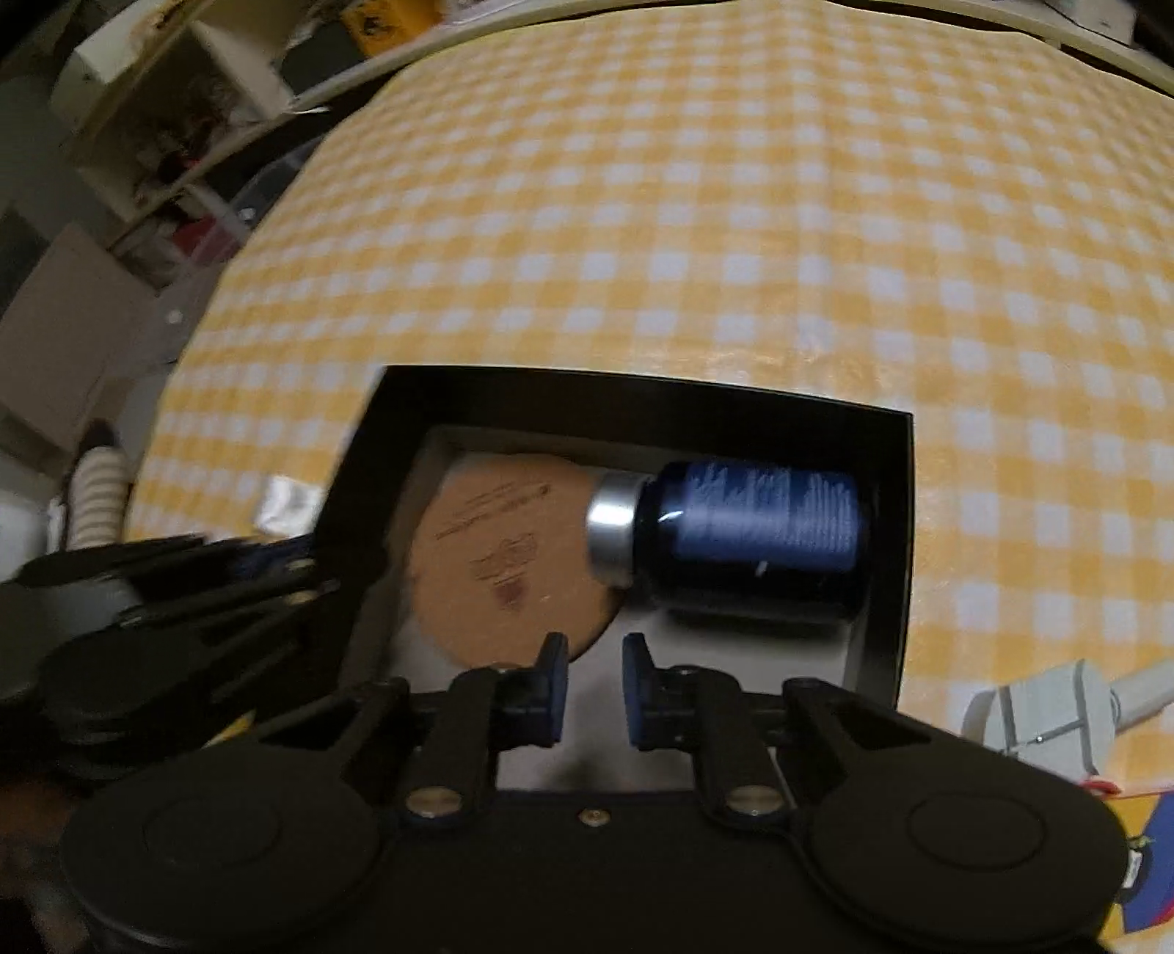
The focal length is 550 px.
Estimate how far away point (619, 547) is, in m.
0.18
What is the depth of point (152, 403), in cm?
81.8
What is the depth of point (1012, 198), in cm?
22.0
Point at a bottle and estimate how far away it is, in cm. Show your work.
Pixel: (723, 538)
Endpoints: (587, 525), (866, 551)
Size in the image = √((866 − 587)² + (551 − 525)²) = 280 px
True size ≈ 9.1 cm
Depth = focal length × true size ÷ size in the image = 550 × 9.1 ÷ 280 = 17.9 cm
